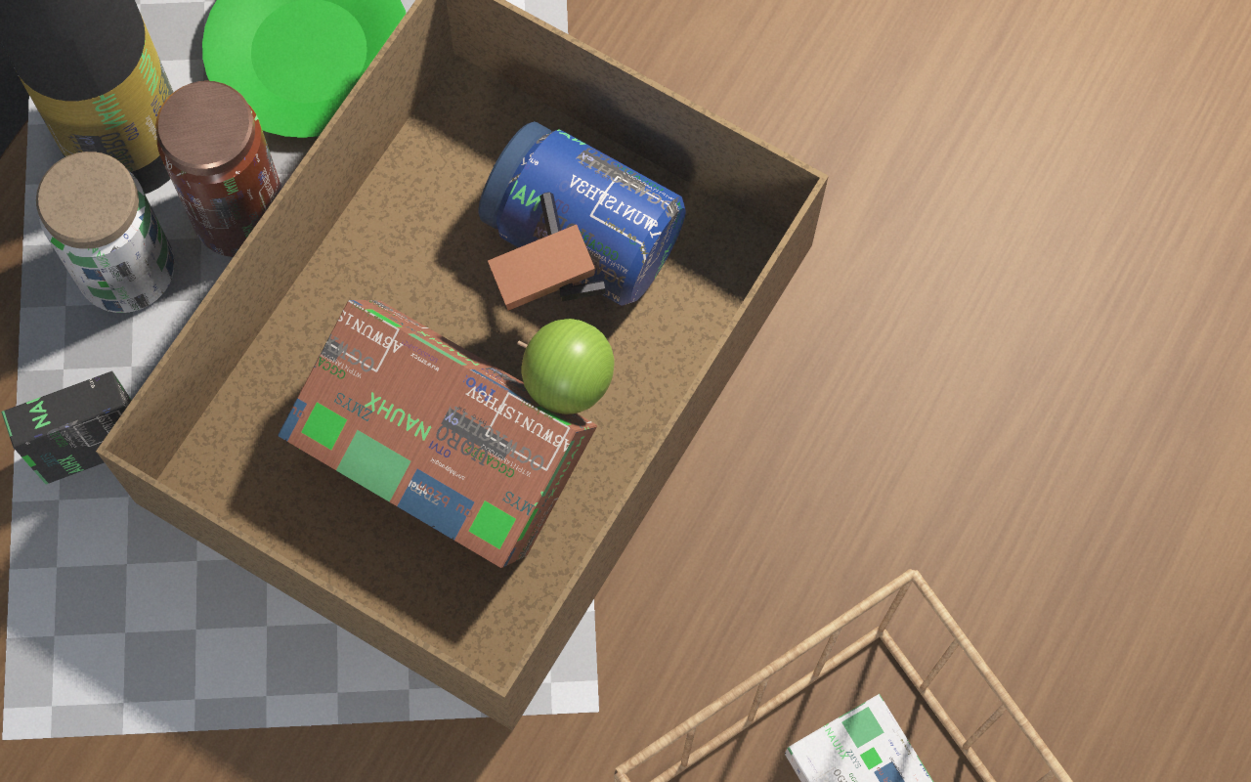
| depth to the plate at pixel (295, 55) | 157 cm |
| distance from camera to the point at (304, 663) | 143 cm |
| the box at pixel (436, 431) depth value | 139 cm |
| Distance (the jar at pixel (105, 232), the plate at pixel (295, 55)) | 25 cm |
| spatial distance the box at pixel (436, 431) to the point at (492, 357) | 12 cm |
